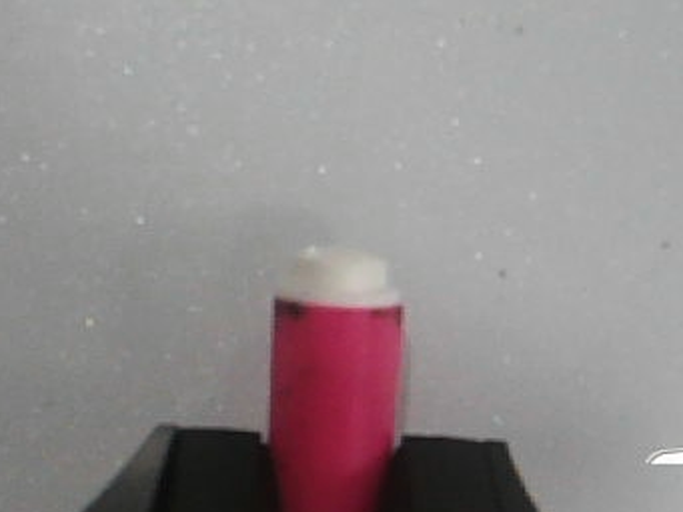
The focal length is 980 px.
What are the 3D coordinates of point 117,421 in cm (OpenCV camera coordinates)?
(-3.0, 2.2, 12.9)

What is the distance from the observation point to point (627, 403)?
13.1 centimetres

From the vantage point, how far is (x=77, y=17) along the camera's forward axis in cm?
12.7

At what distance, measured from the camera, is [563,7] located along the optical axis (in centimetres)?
12.8

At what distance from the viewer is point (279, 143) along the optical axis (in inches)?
5.05

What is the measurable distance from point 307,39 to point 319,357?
46mm

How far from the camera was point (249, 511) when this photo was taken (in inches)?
3.77

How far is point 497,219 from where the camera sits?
0.129m

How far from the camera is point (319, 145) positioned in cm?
12.8

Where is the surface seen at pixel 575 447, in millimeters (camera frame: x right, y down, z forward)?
(31, 26, 131)

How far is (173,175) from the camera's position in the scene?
0.128 meters

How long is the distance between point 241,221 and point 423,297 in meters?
0.026

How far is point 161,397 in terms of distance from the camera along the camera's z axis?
0.129 meters

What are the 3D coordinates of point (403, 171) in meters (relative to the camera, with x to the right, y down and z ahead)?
(0.008, -0.011, 0.129)

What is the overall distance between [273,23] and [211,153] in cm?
1.9

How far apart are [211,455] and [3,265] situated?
0.043 m

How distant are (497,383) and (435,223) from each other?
0.023 metres
